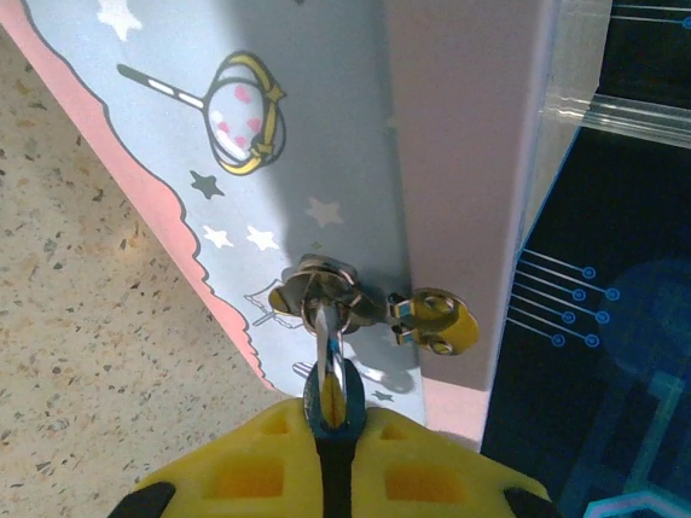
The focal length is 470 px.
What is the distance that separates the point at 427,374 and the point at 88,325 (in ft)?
0.321

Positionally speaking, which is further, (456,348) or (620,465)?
(620,465)

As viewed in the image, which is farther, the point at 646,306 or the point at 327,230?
the point at 646,306

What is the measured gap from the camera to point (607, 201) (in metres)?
0.717

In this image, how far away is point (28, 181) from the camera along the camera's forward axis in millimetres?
108

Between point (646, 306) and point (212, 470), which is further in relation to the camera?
point (646, 306)

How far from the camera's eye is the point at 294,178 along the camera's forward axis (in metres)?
0.083

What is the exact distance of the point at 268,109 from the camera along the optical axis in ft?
0.242

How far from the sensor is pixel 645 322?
643mm

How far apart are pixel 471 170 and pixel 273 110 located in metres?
0.032

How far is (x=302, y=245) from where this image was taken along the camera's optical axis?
9.7cm

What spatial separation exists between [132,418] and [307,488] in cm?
12.6

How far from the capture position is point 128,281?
0.464ft

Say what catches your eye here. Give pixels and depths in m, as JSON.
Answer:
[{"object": "padlock", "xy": [335, 395], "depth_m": 0.079}]

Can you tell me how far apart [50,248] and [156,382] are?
6.9 centimetres

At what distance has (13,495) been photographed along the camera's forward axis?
13.4 centimetres

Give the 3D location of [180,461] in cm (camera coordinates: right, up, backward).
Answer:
(-2.4, -3.0, -6.8)

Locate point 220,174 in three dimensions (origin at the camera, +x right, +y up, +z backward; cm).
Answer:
(-2.4, 1.7, -9.1)
